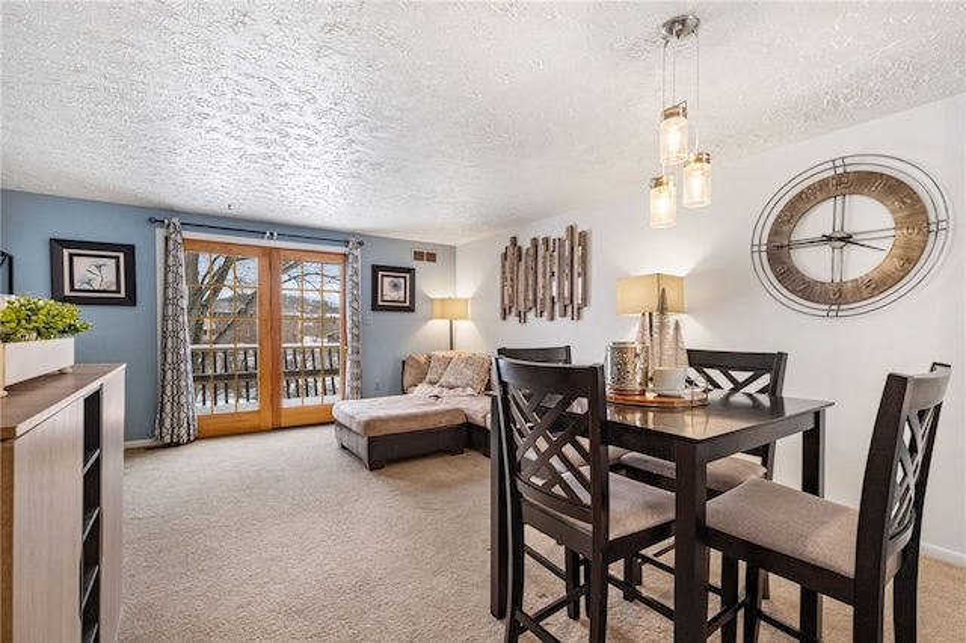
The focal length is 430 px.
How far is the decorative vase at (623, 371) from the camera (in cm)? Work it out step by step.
Edges: (626, 341), (626, 394)
Physical size ≈ 22.1 cm
Size in the image = 394 - 341 = 53 px
Depth = focal length · physical size / size in the image = 430 · 22.1 / 53 = 179.3 cm
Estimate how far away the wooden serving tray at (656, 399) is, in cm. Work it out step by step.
Edges: (607, 401), (708, 398)
Physical size ≈ 38.7 cm
Size in the image = √((708 - 607)² + (401 - 398)²) = 101 px
Depth = focal length · physical size / size in the image = 430 · 38.7 / 101 = 164.8 cm
